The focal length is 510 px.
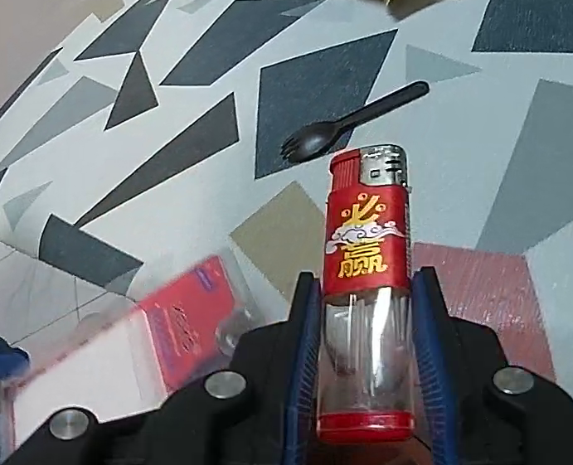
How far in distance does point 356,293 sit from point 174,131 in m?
0.293

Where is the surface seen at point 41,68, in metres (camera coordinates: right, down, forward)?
(-0.326, -0.198, 0.586)

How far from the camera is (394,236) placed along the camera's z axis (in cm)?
13.0

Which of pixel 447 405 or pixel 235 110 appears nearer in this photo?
pixel 447 405

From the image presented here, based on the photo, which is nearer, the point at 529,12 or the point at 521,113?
the point at 521,113

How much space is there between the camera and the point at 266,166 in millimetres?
322

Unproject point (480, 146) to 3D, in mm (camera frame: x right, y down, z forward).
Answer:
(109, -47, 269)

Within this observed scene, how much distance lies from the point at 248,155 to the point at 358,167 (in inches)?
7.83

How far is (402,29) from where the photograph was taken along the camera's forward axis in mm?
369

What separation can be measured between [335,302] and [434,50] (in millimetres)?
274

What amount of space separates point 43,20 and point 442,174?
4.082ft

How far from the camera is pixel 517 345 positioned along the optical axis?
19.8cm

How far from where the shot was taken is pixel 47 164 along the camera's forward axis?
1.389 ft

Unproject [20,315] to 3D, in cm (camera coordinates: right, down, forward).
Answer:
(-63.3, 21.1, 108.5)

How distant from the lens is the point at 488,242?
0.232m

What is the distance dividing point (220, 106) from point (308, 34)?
0.103 metres

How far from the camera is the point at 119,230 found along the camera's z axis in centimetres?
33.3

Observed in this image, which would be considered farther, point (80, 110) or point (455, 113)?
point (80, 110)

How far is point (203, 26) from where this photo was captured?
491mm

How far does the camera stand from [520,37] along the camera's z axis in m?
0.317

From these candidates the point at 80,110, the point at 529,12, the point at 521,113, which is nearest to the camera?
the point at 521,113

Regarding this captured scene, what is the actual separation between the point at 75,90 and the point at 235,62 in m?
0.203

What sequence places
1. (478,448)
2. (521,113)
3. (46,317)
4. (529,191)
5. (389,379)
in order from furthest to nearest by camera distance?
(46,317), (521,113), (529,191), (389,379), (478,448)
